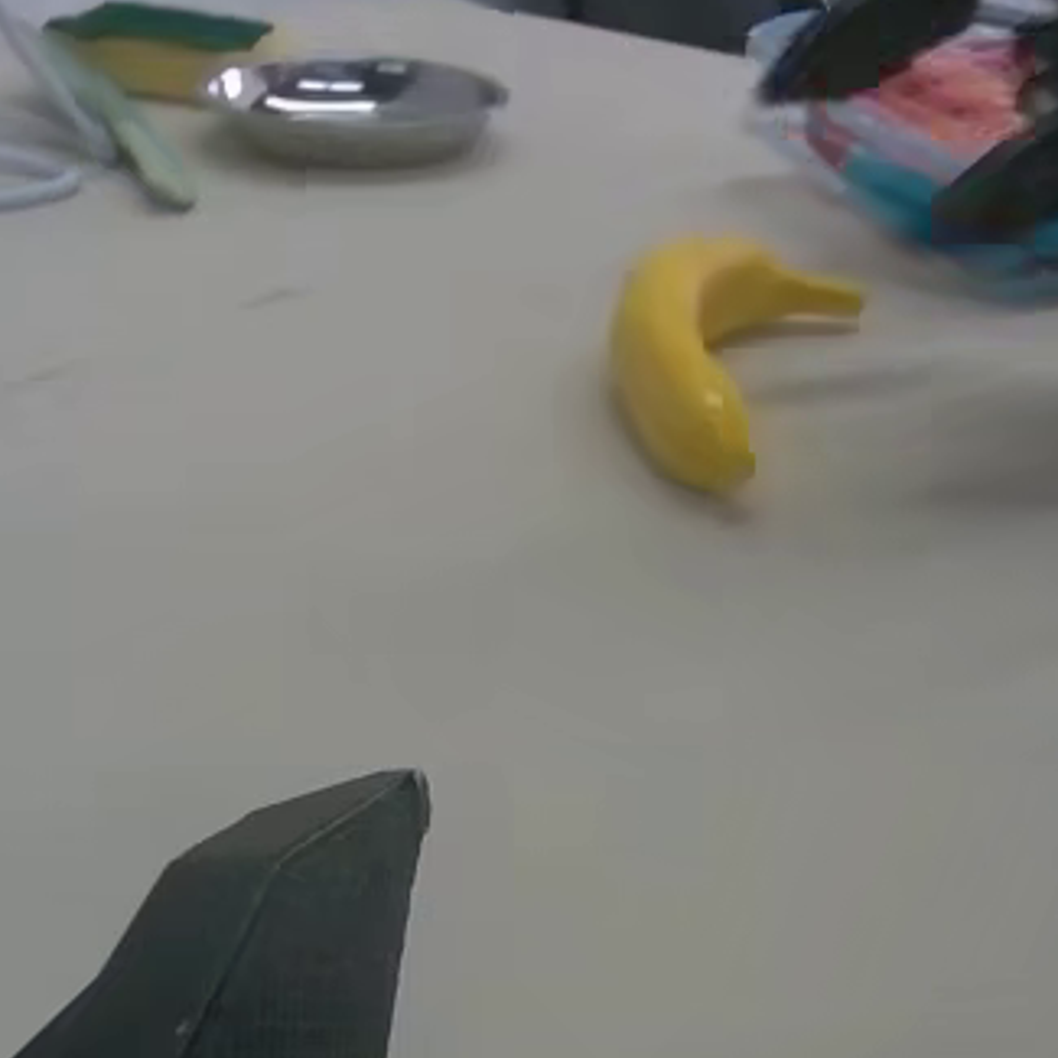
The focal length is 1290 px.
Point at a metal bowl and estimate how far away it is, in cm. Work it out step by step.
Pixel: (327, 109)
Endpoints: (216, 110), (493, 110)
Size in the image = 493 - 216 = 277 px
True size: about 11.9 cm
Depth = focal length * true size / size in the image = 1290 * 11.9 / 277 = 55.4 cm
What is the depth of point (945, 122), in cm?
51.8
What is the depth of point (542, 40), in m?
0.811
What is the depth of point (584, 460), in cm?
36.4
